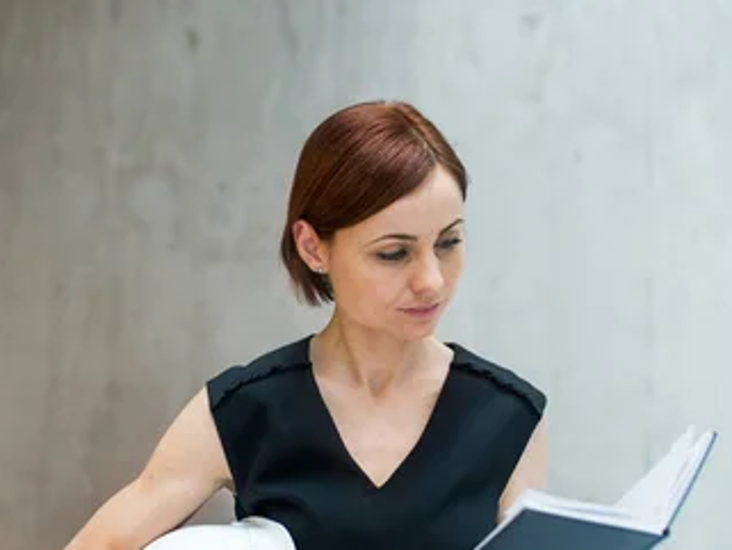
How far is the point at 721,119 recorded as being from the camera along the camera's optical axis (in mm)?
3079

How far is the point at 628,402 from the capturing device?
3118 millimetres

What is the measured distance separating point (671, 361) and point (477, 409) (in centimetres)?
124

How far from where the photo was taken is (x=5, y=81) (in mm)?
3411

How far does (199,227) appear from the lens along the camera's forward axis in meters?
3.32

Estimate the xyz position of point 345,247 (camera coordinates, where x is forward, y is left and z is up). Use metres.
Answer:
(1.90, 0.03, 0.04)

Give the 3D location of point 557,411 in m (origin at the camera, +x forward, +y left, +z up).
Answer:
(3.15, -0.43, -0.31)

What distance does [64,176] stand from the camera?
3380 millimetres

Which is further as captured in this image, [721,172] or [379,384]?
[721,172]

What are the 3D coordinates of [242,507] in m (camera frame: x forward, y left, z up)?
(1.99, 0.17, -0.33)

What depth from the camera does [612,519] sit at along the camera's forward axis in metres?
1.53

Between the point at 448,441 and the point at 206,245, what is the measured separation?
1.50 m

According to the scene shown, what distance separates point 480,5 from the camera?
10.4ft

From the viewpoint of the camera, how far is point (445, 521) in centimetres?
187

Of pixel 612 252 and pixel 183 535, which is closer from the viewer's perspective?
pixel 183 535

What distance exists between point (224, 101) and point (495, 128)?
2.10 ft

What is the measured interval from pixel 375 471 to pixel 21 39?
1889mm

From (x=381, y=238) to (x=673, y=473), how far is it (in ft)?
1.60

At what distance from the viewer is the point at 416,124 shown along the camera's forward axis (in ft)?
6.29

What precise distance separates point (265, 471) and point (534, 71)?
150 centimetres

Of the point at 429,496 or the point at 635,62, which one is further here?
the point at 635,62
